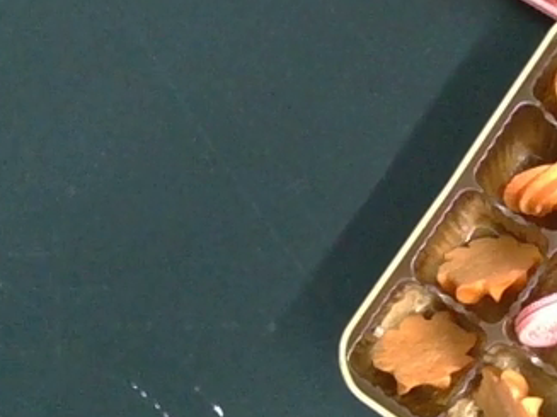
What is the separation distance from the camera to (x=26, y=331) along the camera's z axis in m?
0.38

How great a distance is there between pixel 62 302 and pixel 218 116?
11.4cm

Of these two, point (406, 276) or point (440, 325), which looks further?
point (440, 325)

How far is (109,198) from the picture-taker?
386 millimetres

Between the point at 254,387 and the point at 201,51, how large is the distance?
0.544 feet

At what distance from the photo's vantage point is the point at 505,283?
0.924 feet

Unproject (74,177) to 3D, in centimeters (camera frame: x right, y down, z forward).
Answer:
(-9.6, -1.5, 39.3)

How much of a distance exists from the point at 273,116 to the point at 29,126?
124 mm

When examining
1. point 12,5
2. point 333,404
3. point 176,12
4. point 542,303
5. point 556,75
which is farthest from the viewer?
point 12,5

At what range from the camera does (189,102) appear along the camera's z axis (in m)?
0.38

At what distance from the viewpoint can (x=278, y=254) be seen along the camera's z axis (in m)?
0.35

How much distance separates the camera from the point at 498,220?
0.966 feet

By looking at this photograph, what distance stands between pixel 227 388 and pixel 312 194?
9.6 centimetres

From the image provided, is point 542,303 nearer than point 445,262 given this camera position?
Yes

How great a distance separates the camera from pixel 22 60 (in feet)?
1.36

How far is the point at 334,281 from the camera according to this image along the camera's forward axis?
0.34 metres

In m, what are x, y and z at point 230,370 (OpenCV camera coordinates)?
(-0.020, 0.073, 0.351)

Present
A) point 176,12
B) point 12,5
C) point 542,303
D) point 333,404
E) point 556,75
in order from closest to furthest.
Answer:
1. point 542,303
2. point 556,75
3. point 333,404
4. point 176,12
5. point 12,5

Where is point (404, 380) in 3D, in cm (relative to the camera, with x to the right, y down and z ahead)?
(5.0, 6.8, 28.9)

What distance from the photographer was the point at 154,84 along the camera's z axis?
0.39m

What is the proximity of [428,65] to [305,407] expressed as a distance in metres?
0.17

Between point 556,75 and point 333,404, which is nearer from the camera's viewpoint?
point 556,75

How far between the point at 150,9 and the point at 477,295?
0.742ft
